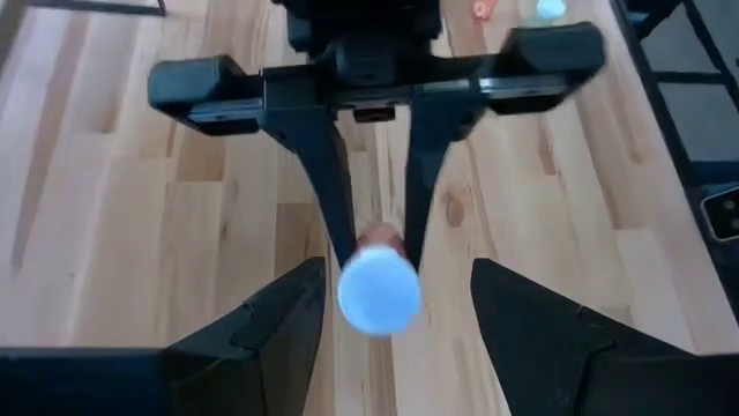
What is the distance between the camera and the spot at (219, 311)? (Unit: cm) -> about 27 cm
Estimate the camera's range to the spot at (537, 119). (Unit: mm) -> about 382 mm
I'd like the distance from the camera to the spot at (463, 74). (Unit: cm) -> about 16 cm
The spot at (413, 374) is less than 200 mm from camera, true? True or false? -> false
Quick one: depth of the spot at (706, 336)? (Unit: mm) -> about 322 mm
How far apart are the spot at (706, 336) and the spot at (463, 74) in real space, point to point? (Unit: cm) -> about 34 cm
